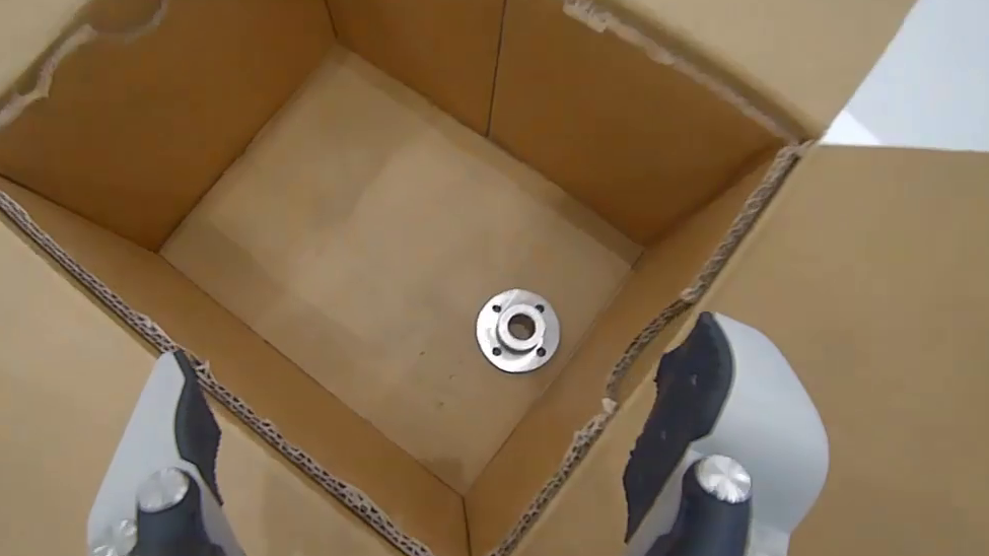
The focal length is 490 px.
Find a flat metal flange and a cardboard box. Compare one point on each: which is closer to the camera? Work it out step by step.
Flat metal flange: at (516, 330), depth ≈ 34.0 cm
Cardboard box: at (608, 111), depth ≈ 25.3 cm
Depths: 25.3 < 34.0
Closer to the camera: cardboard box
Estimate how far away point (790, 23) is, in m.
0.19
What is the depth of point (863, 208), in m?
0.16
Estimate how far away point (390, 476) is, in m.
0.25
